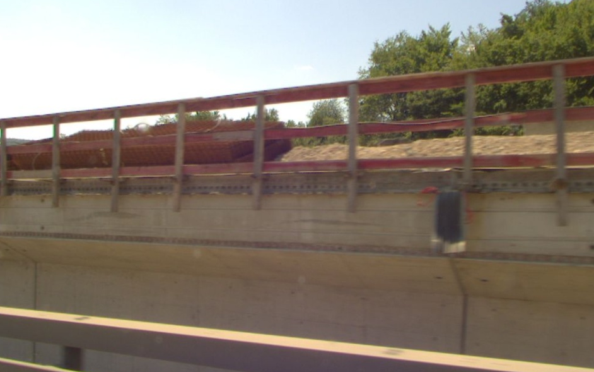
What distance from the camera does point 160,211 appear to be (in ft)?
36.1

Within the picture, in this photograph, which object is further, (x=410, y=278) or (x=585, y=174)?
(x=410, y=278)

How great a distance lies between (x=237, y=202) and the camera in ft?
33.4

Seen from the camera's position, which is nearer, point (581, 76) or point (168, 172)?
point (581, 76)

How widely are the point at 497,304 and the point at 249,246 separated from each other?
3.93m

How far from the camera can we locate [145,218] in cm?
1117

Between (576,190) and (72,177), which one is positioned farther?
(72,177)

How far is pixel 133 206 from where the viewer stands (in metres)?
11.3

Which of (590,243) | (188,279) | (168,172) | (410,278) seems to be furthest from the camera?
(188,279)

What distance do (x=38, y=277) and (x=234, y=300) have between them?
5626 mm

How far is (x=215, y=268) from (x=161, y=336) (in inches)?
88.0

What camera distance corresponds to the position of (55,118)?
12.3 metres

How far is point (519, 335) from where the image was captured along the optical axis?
9028 mm

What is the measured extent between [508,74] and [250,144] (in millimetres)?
5486

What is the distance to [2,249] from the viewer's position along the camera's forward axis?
1421cm

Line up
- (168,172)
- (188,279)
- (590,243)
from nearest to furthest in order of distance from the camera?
(590,243) < (168,172) < (188,279)

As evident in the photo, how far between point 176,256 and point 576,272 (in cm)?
668

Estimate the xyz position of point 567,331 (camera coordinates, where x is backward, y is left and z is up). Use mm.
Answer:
(-8712, -3806, -1971)

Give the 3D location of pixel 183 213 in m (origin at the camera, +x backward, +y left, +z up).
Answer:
(-10.73, 1.98, -0.46)

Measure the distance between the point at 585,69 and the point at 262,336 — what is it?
675 cm

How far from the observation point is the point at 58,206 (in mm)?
12188

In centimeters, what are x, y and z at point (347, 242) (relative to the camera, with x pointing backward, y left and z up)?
(-919, -75, -82)

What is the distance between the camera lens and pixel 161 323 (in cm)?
1238
